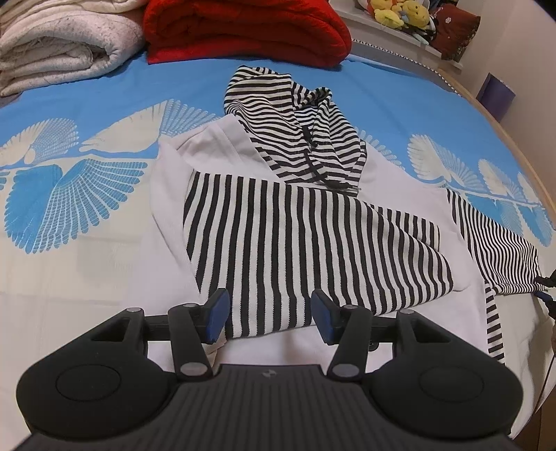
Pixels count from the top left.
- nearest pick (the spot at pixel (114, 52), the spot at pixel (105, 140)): The spot at pixel (105, 140)
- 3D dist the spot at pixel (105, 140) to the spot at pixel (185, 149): 0.155 metres
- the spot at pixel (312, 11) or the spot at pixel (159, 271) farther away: The spot at pixel (312, 11)
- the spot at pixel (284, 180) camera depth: 0.352 metres
